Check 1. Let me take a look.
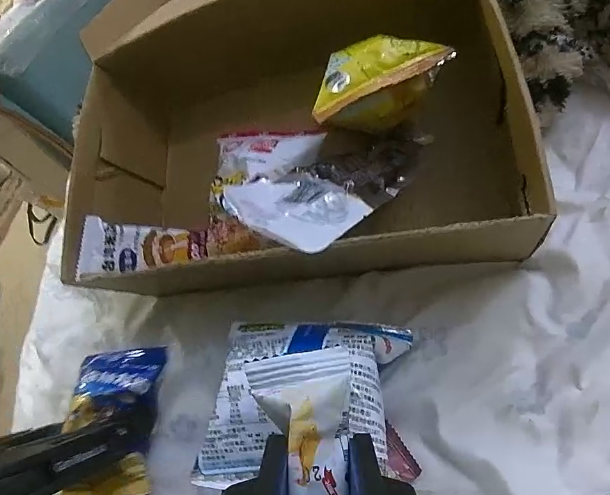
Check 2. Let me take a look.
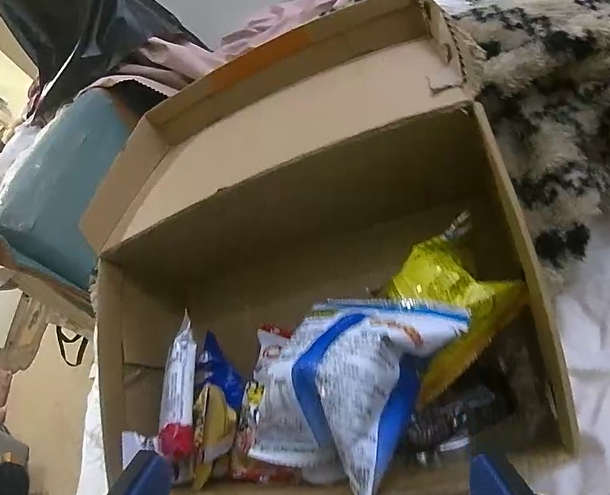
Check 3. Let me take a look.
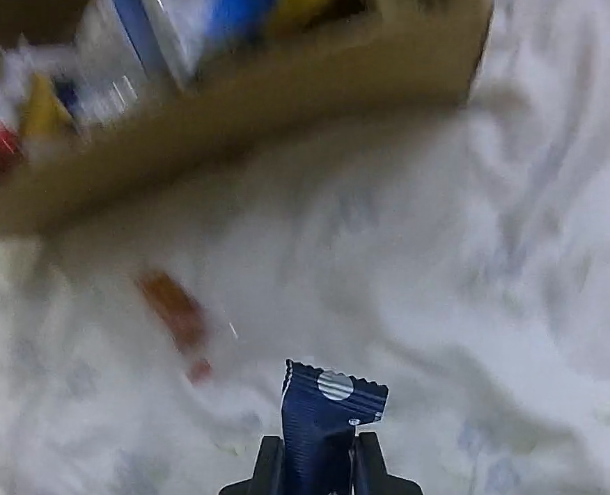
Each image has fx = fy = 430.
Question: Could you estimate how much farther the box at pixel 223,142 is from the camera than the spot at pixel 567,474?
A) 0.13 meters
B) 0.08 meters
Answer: B

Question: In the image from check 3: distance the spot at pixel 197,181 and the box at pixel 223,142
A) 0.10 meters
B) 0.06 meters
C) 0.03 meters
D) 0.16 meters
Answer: C

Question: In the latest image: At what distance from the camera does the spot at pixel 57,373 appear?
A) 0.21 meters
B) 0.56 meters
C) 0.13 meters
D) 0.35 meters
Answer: A

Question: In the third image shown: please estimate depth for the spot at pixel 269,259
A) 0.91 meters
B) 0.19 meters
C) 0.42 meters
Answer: B

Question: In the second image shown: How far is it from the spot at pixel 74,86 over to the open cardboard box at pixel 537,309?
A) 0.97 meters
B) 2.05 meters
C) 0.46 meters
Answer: A

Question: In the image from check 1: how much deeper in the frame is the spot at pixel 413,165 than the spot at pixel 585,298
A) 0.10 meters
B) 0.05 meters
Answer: B

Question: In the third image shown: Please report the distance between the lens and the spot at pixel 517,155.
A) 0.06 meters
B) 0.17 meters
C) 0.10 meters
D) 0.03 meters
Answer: B

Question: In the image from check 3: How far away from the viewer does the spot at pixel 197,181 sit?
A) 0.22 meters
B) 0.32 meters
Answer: A

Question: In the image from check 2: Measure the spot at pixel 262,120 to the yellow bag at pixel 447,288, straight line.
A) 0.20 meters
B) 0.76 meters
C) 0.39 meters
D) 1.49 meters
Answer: A

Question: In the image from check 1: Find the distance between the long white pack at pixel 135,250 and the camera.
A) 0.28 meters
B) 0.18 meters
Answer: A

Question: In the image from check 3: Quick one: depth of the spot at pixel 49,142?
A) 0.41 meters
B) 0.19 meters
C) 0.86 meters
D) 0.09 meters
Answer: B

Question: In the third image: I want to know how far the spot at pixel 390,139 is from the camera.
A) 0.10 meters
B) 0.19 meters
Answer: B

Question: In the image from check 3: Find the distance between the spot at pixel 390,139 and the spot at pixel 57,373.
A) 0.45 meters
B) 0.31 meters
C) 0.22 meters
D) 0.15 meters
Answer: C

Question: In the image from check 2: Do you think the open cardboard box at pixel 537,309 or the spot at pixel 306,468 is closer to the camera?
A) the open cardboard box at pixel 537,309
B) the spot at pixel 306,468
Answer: A

